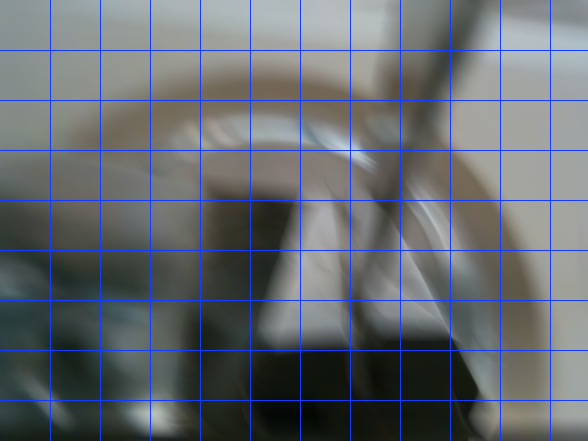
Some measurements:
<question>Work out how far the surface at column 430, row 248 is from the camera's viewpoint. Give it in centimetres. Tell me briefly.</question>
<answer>It's roughly 25.9 centimeters from the lens.</answer>
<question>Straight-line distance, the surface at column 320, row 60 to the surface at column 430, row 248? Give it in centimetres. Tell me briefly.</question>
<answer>Roughly 15.9 centimeters.</answer>
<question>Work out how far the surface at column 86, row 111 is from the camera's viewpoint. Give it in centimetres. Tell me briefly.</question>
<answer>Maybe 26.7 centimeters.</answer>
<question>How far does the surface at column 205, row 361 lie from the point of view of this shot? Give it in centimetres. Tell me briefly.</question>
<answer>22.2 centimeters.</answer>
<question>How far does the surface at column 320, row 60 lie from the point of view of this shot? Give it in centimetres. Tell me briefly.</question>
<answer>It's about 29.7 centimeters away.</answer>
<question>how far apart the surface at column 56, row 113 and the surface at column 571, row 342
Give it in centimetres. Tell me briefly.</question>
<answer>35.7 centimeters or so.</answer>
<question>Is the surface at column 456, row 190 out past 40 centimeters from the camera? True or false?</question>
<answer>False</answer>
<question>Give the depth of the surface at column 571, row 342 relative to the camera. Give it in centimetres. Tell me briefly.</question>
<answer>About 23.5 centimeters from the camera.</answer>
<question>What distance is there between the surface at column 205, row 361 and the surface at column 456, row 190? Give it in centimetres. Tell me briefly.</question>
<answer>Close to 19.6 centimeters.</answer>
